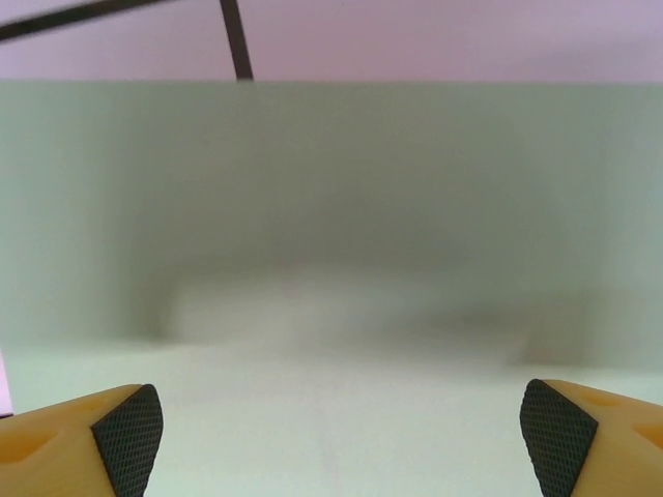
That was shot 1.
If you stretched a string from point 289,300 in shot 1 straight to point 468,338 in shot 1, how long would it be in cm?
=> 4.7 cm
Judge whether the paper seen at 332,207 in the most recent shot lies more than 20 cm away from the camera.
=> no
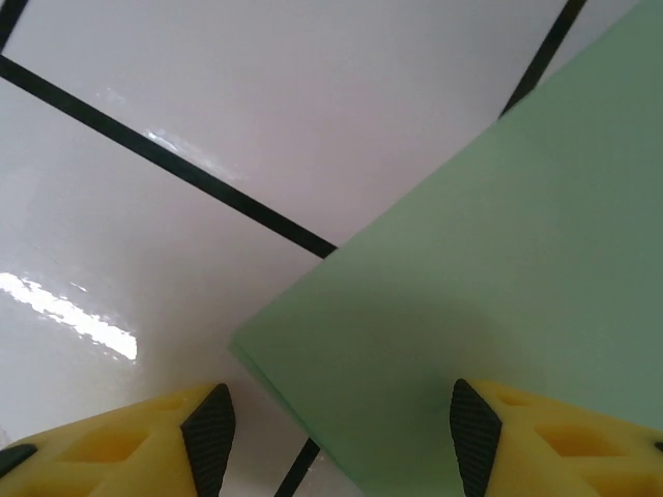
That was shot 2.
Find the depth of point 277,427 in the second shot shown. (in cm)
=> 9.6 cm
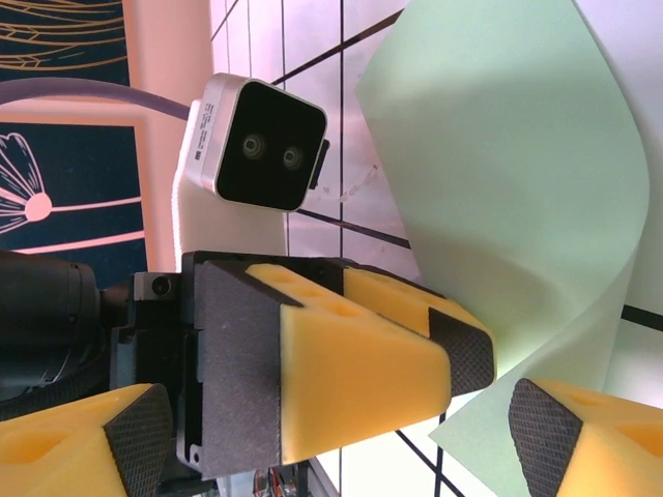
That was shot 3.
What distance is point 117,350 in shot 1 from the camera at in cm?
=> 11.5 cm
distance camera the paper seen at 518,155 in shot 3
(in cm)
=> 13.0 cm
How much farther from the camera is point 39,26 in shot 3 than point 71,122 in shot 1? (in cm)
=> 41.9 cm
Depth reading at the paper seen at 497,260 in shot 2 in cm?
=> 9.6 cm
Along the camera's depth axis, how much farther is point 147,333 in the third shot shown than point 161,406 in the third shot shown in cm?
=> 3.3 cm
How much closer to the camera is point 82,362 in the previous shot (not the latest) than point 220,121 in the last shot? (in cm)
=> 4.7 cm
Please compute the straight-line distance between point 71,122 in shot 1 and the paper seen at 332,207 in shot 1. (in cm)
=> 6.8 cm
